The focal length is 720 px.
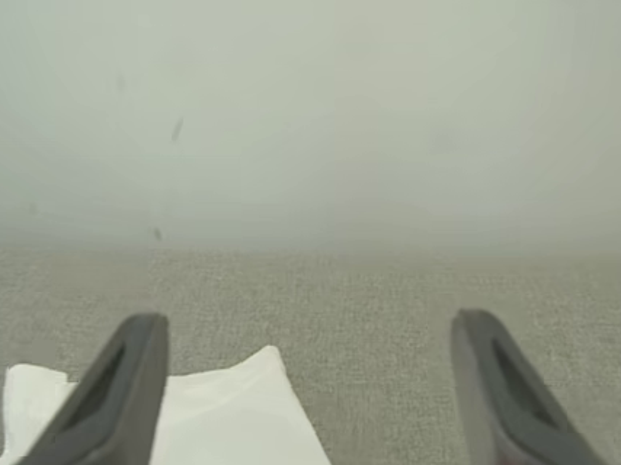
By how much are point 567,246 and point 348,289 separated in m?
0.224

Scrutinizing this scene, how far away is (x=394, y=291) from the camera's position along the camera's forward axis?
345 mm

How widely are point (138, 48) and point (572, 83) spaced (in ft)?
0.861

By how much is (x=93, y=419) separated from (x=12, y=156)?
44.9cm

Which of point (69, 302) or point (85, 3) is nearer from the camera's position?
point (69, 302)

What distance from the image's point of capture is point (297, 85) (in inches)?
17.46

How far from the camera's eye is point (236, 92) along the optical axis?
449 millimetres

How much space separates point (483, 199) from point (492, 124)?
0.057 m

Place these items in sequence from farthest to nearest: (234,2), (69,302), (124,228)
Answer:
(124,228) → (234,2) → (69,302)

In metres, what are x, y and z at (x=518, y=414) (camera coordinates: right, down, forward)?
(0.025, 0.022, 0.083)

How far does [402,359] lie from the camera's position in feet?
0.999

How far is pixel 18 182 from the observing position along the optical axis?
50.4 cm

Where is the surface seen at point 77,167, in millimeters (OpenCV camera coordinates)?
(-158, -44, 492)

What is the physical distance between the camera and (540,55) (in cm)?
42.0

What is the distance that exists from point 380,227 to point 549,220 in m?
0.116

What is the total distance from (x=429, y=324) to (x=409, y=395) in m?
0.047

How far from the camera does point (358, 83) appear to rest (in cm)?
44.0

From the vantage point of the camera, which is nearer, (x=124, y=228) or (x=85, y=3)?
(x=85, y=3)

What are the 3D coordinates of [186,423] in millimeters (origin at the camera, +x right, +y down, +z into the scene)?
(-46, 71, 265)

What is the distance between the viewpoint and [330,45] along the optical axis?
0.427 meters

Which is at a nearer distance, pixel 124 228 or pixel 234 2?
pixel 234 2

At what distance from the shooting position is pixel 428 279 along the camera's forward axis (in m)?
0.354

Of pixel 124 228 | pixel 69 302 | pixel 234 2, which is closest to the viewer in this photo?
pixel 69 302
